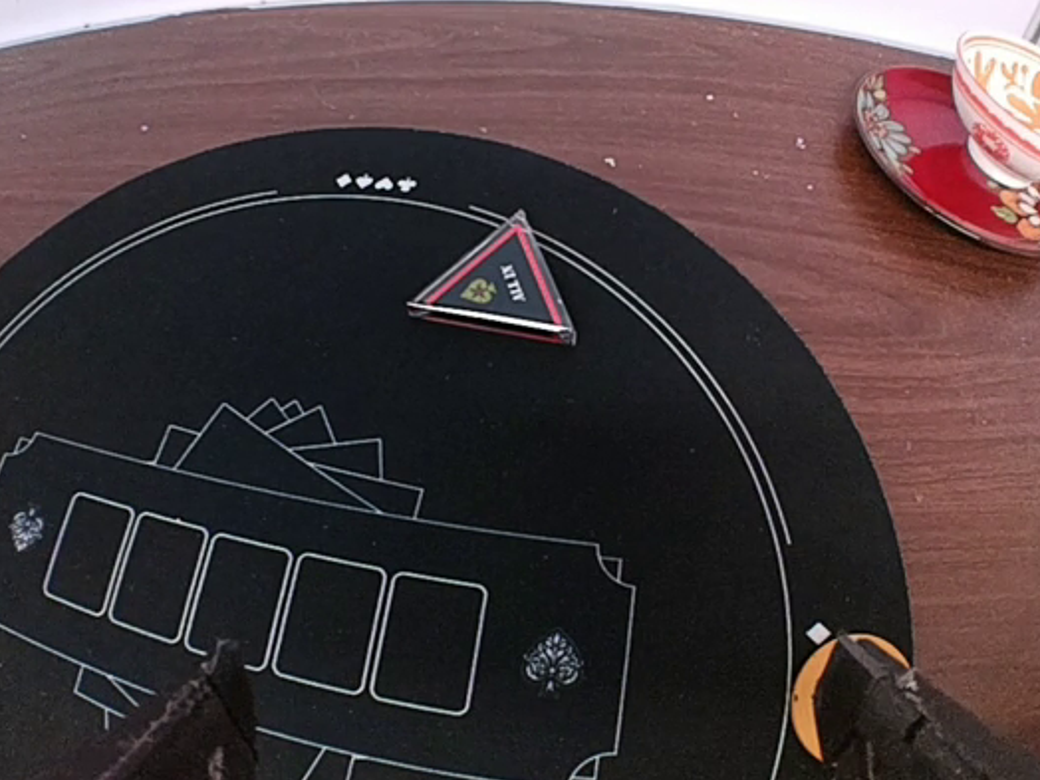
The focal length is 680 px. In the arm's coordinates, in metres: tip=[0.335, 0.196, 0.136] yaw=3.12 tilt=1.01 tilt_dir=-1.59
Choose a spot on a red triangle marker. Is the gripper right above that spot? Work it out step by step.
Red triangle marker: pixel (499, 284)
Where the gripper would land: (542, 716)
Gap right in the image: about -0.016 m
Gap up in the image: about 0.167 m
Image right, in the arm's axes = (cos(yaw), sin(yaw)) = (cos(3.12), sin(3.12)) = (-1.000, 0.022)
Image up, in the arm's axes = (-sin(yaw), cos(yaw)) = (-0.022, -1.000)
Move = gap right * image right + gap up * image up = -0.016 * (-1.000, 0.022) + 0.167 * (-0.022, -1.000) = (0.012, -0.167) m
Goal = tip + move = (0.335, 0.196) + (0.012, -0.167) = (0.347, 0.029) m
Length of the move = sqrt(0.012^2 + (-0.167)^2) = 0.167 m
Lined up (within 0.02 m)? 0.167 >= 0.02, so no
